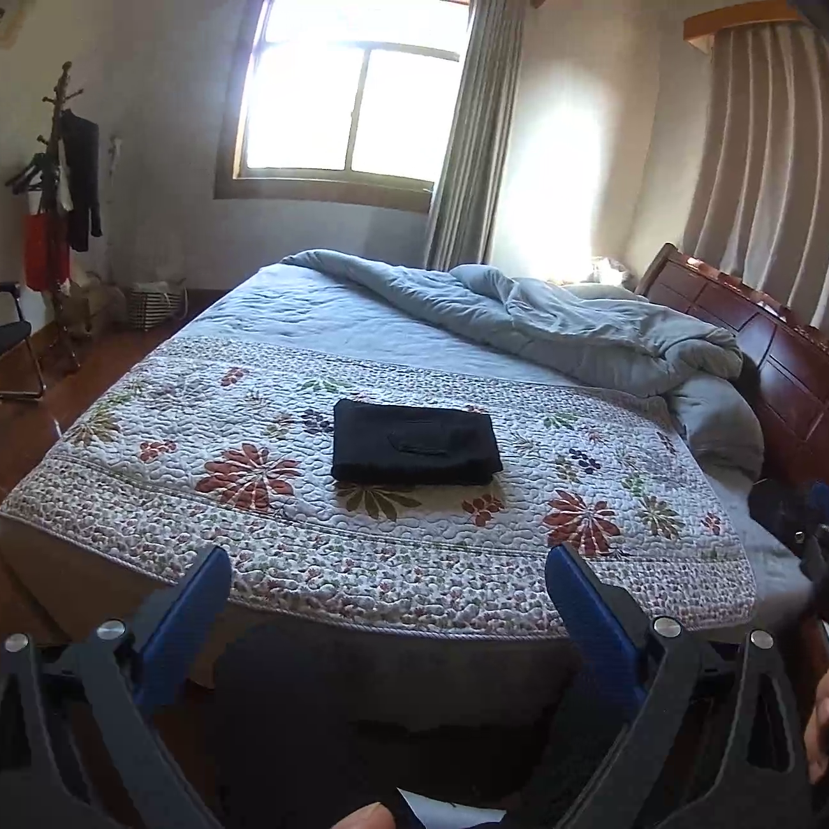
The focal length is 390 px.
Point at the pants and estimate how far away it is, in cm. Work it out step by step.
Position in the image: (415, 451)
Edges: (333, 441), (498, 448)
Size in pixels = sqrt((498 - 333)^2 + (448 - 441)^2) = 165 px
Physical size: about 30.5 cm
Depth = focal length * physical size / size in pixels = 390 * 30.5 / 165 = 72.1 cm
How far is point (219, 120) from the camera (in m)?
1.67
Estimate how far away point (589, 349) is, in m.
1.12
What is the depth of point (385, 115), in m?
1.79
